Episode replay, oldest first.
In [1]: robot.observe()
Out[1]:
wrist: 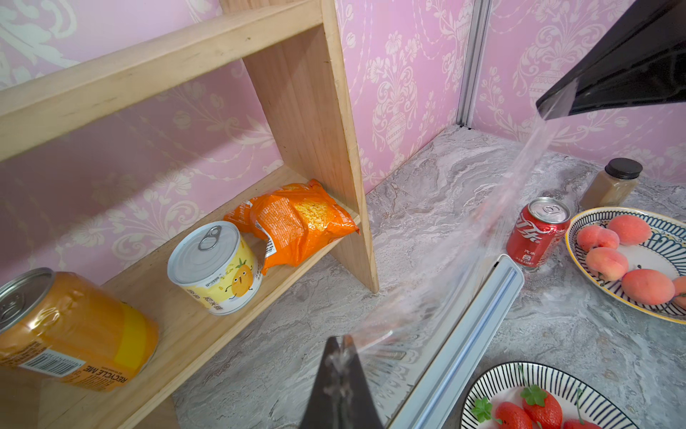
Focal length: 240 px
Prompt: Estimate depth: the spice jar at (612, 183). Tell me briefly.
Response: That's 44 cm.

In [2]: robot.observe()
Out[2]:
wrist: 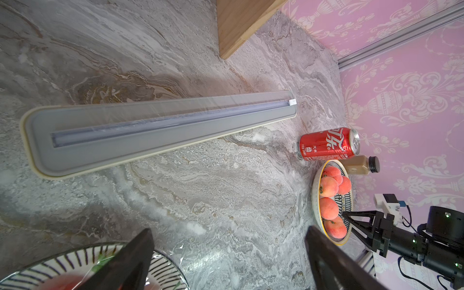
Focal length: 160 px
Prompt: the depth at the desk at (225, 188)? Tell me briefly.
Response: I'd say 28 cm.

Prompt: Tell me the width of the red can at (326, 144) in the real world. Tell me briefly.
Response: About 6 cm across.

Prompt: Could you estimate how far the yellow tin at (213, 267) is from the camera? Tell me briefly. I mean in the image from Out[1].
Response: Roughly 23 cm from the viewpoint.

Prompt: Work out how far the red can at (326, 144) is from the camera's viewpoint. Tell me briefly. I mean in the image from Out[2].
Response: I'd estimate 36 cm.

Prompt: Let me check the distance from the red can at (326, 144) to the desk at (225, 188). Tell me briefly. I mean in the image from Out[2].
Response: Roughly 25 cm.

